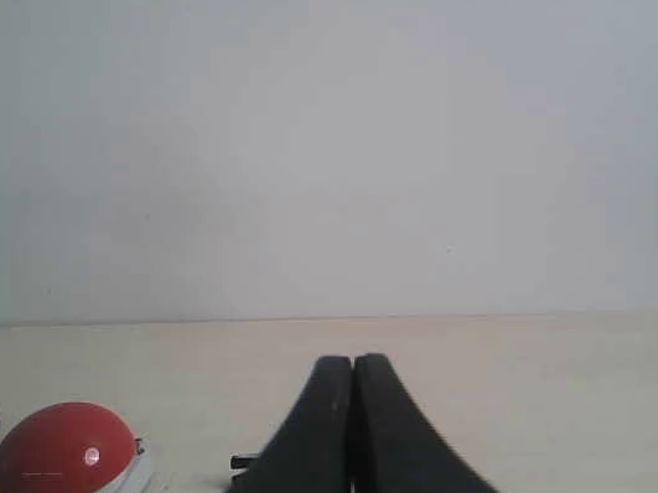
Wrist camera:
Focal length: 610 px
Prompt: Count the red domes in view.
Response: Just one.

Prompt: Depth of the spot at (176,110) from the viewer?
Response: approximately 644 millimeters

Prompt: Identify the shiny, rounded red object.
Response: It looks like a big red dome-shaped push button on a light-coloured base.

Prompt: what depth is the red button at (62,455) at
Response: approximately 401 millimeters

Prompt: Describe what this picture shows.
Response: A pale tabletop against a plain light wall, with a red dome on a whitish base at the lower left and dark gripper fingers at the bottom, beside a small black object.

